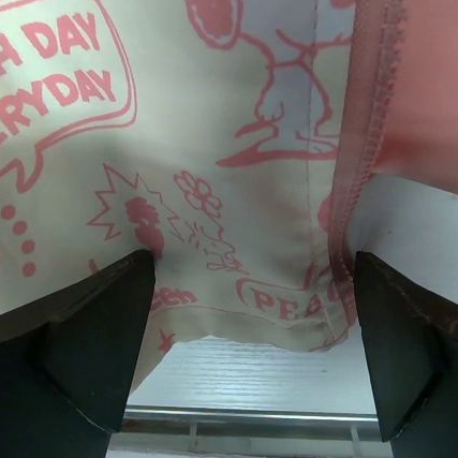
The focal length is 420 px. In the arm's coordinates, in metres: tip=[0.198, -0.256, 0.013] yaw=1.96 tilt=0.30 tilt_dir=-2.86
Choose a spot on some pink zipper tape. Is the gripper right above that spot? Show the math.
Pink zipper tape: at (362, 134)
Going straight down, the gripper lands at: (252, 260)
Error right in the image ≈ 0.028 m
Error up in the image ≈ 0.057 m
Image right, in the arm's axes = (cos(yaw), sin(yaw)) = (cos(1.96), sin(1.96)) = (-0.379, 0.925)
Image up, in the arm's axes = (-sin(yaw), cos(yaw)) = (-0.925, -0.379)
Move = error right × image right + error up × image up = 0.028 × (-0.379, 0.925) + 0.057 × (-0.925, -0.379) = (-0.063, 0.004) m
Goal = tip + move = (0.198, -0.256) + (-0.063, 0.004) = (0.135, -0.252) m
Length of the move = √((-0.063)² + 0.004²) = 0.063 m
Lined up (within 0.02 m)? 0.063 ≥ 0.02, so no
